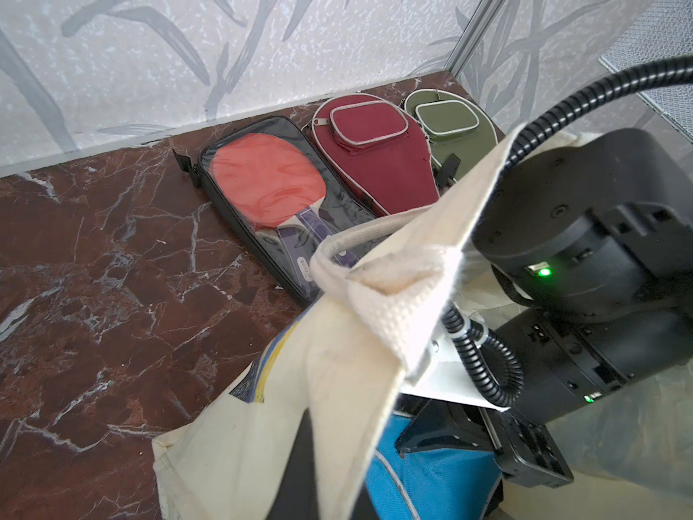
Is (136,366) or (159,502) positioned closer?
(159,502)

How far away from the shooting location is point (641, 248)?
118 mm

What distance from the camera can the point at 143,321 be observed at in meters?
0.315

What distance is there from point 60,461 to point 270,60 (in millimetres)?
547

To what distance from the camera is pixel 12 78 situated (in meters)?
0.295

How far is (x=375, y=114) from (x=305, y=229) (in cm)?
25.1

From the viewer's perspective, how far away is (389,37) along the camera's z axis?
1.907ft

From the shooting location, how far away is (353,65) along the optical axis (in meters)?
0.578

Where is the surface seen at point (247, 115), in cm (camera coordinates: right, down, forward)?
(-17.6, -23.9, 49.8)

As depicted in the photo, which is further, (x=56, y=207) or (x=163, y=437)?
(x=56, y=207)

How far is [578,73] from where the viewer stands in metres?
0.595

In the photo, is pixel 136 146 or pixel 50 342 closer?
pixel 50 342

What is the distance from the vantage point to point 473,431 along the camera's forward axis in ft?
0.604

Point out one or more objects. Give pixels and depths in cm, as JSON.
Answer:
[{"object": "maroon cover", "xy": [377, 153], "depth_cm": 48.2}, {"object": "red-faced paddle", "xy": [268, 180], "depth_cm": 41.3}, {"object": "olive cover", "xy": [448, 117], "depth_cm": 60.3}]

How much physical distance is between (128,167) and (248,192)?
173 mm

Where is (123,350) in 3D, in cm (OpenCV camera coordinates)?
(-24.3, 9.3, 29.8)

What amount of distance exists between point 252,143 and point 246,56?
0.129m

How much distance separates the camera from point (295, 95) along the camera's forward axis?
55.0 cm
